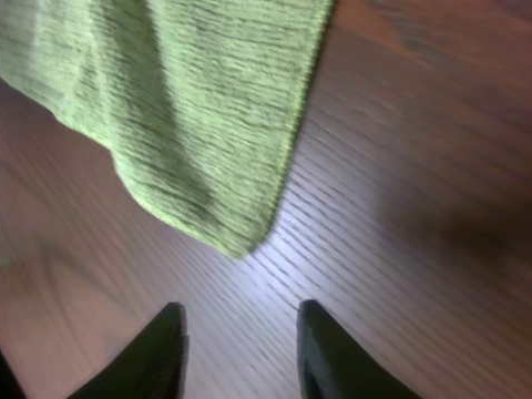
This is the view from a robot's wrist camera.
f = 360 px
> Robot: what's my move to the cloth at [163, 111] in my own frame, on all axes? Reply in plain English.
Looks like 3.6 centimeters to the left, 3.8 centimeters up and 10.1 centimeters forward.
